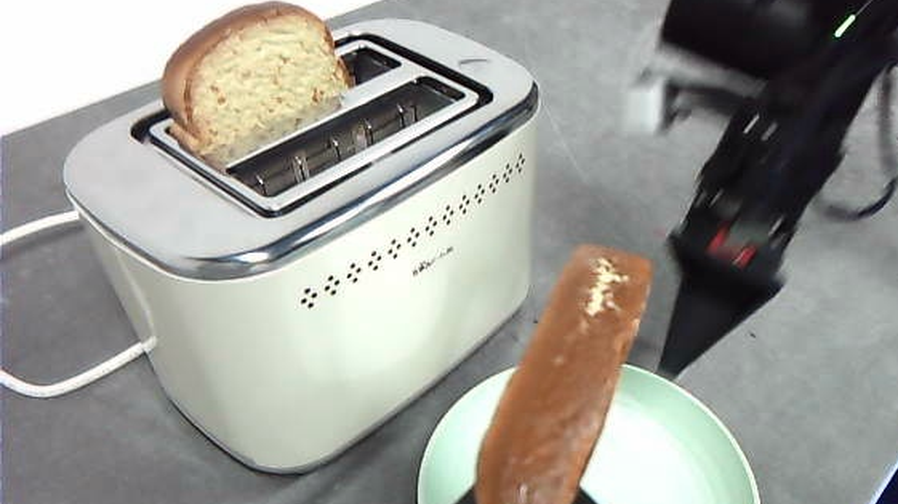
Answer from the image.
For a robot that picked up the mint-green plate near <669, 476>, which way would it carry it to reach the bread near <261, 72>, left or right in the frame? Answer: left
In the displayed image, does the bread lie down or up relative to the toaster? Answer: up
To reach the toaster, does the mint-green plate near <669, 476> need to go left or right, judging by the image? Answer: left
